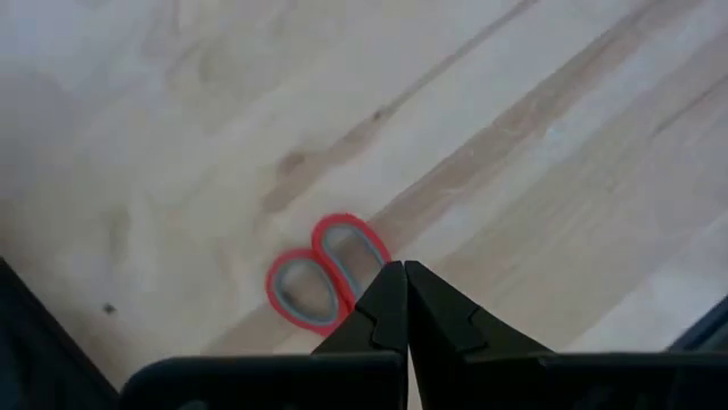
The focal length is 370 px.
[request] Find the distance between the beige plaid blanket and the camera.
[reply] No beige plaid blanket in view, so I can't say.
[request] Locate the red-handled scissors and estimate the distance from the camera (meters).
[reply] (327, 270), 0.219 m
